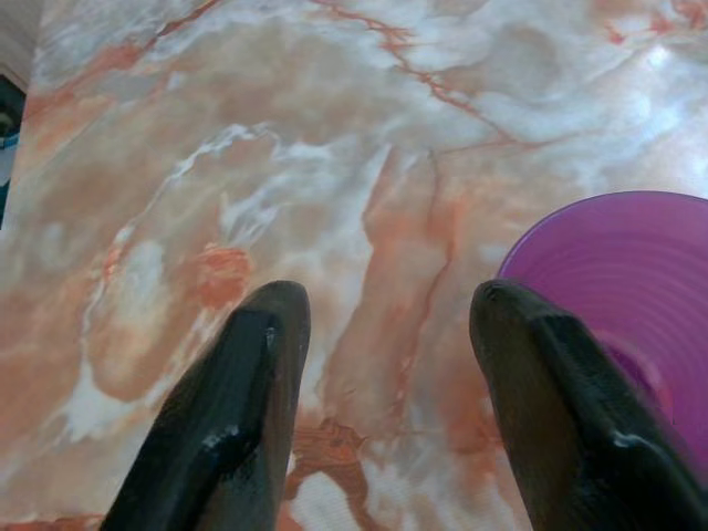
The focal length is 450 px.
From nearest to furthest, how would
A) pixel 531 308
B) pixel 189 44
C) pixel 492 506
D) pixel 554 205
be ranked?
1. pixel 531 308
2. pixel 492 506
3. pixel 554 205
4. pixel 189 44

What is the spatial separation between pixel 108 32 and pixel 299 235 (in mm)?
346

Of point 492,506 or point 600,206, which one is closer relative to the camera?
point 600,206

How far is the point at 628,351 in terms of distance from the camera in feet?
0.574

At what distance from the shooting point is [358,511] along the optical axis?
0.176m

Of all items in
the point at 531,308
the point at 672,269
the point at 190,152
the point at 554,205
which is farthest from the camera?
the point at 190,152

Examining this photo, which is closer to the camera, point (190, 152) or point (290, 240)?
point (290, 240)

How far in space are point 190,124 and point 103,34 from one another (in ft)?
0.662

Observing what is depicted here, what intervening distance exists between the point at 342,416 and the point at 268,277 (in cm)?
8.6

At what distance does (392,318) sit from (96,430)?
0.510 ft

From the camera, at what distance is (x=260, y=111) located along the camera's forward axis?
315 mm

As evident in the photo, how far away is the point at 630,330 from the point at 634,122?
5.04 inches

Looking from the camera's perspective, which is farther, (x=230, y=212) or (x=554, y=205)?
(x=230, y=212)

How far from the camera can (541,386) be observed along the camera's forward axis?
0.225ft

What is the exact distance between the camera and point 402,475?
179 millimetres

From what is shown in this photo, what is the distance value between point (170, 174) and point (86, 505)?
0.199 meters

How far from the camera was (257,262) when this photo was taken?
0.250 meters

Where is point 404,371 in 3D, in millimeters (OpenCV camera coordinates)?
(21, 46, 200)

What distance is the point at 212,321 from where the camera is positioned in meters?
0.236

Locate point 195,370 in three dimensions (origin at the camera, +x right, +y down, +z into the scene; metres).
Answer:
(-0.023, 0.015, 0.065)

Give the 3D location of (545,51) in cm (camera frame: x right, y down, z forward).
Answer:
(11.5, -13.1, 27.0)

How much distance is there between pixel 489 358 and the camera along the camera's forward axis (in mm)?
96

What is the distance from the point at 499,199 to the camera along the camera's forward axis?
0.229m
